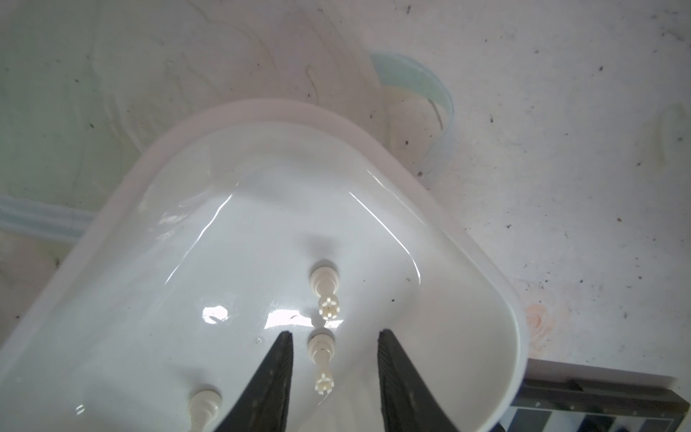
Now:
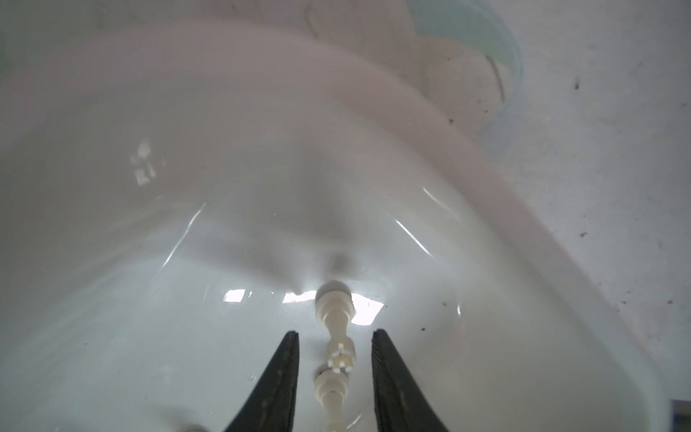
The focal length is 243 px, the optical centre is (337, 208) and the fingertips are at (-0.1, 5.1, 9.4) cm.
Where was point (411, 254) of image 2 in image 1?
[383, 240]
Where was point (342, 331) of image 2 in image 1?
[330, 292]
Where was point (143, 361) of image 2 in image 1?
[171, 324]
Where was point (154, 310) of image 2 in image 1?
[185, 280]
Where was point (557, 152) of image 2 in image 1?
[483, 165]
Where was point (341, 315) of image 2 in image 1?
[329, 283]
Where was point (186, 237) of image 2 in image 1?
[215, 218]
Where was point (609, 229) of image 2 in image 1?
[527, 222]
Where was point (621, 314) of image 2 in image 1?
[545, 290]
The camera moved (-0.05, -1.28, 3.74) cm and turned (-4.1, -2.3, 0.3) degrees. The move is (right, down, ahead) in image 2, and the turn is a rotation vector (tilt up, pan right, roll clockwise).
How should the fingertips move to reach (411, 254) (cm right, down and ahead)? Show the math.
Same point in image 1: (383, 240)
Lens distortion: small
Corrected for the turn = (383, 240) rotated by (4.1, 2.3, -0.3) degrees = (393, 222)
Shift in y = 222 − 254 = -32 px
Pixels from centre = 222 − 208 = 14 px
Depth = (focal length × move down − pixels from centre × move ahead) / shift = (243 × (-1.28) − 14 × 3.74) / (-32) = (-311.04 − 52.36) / (-32) = -363.4 / (-32) = 11.4 cm
Right of the camera ≈ 3.5 cm
Down from the camera ≈ 2.0 cm
From the fingertips = (right, down, depth) − fingertips = (3.5, 2.0, 11.4) − (-0.1, 5.1, 9.4) = (3.6, -3.1, 2.0) cm
Is that point where the fingertips would close? no
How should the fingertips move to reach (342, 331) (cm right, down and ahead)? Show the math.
Same point in image 1: (330, 292)
Lens distortion: small
Corrected for the turn = (330, 292) rotated by (4.1, 2.3, -0.3) degrees = (340, 273)
Shift in y = 273 − 331 = -58 px
Pixels from centre = 273 − 208 = 65 px
Depth = (focal length × move down − pixels from centre × move ahead) / shift = (243 × (-1.28) − 65 × 3.74) / (-58) = (-311.04 − 243.1) / (-58) = -554.14 / (-58) = 9.6 cm
Right of the camera ≈ 0.2 cm
Down from the camera ≈ 4.5 cm
From the fingertips = (right, down, depth) − fingertips = (0.2, 4.5, 9.6) − (-0.1, 5.1, 9.4) = (0.3, -0.6, 0.2) cm
Is that point where the fingertips would close? yes
